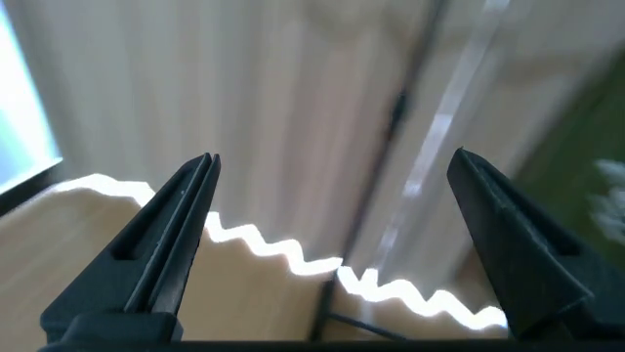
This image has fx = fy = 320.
The z-distance from the camera to the point at (405, 86) is 77.6 centimetres.
The point at (449, 94) has a depth from the camera of 75.4 centimetres.
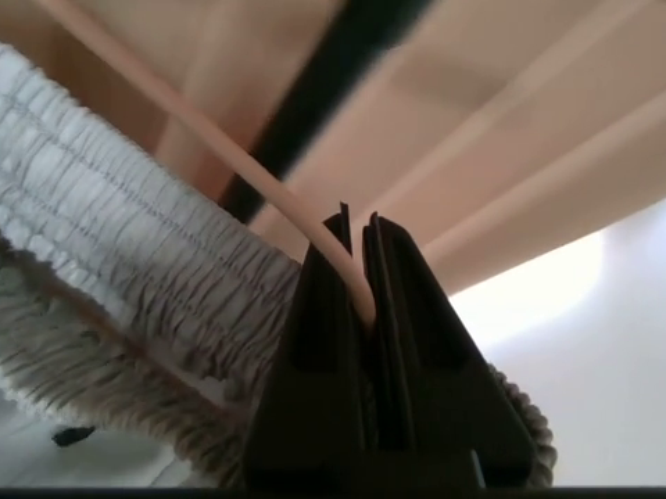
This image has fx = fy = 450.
The z-distance from the camera to the point at (416, 179) is 71.4 centimetres.
The point at (437, 143) has a depth from the camera of 64.1 centimetres.
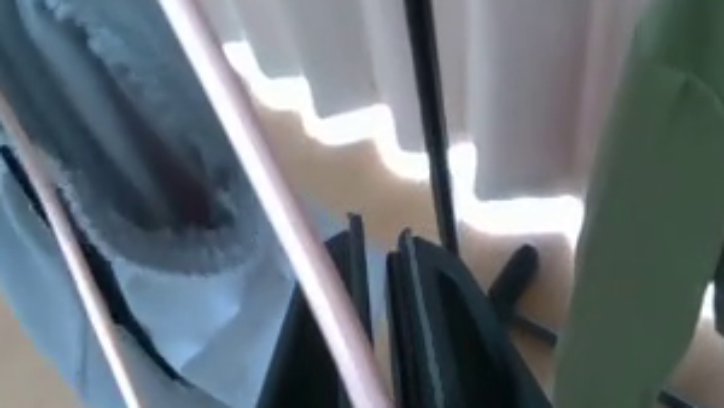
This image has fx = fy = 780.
The z-distance from the camera to the point at (322, 49) is 120.6 centimetres.
The point at (264, 49) has a depth from the camera of 128.9 centimetres.
